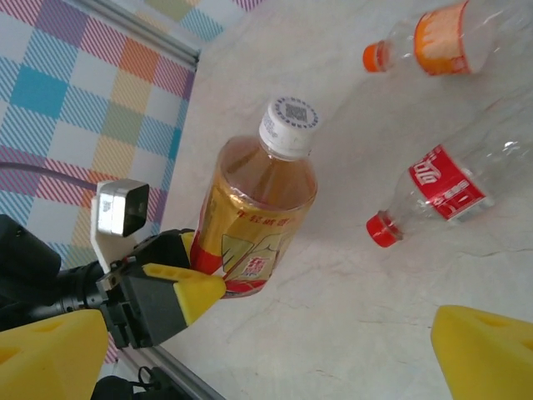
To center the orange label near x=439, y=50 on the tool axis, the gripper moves one hundred fifty millimetres right and sixty-six millimetres up.
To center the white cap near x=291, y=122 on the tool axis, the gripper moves twelve millimetres right and thirty-six millimetres up.
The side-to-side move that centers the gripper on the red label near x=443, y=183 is one hundred thirty-two millimetres right.
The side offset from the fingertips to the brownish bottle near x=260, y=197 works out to three millimetres left.
